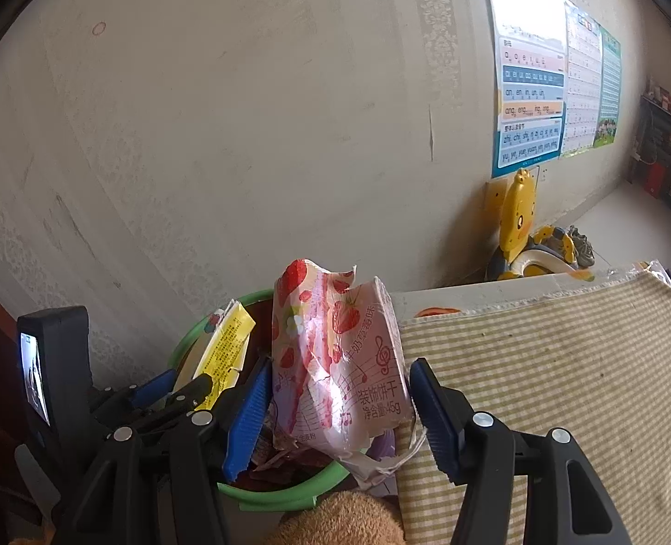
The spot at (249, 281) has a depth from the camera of 0.486 m.
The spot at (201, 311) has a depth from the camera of 0.475 m.
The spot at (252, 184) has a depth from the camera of 0.387 m.
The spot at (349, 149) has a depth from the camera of 0.416 m.
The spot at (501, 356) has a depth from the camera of 0.248 m.
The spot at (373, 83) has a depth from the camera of 0.359 m.
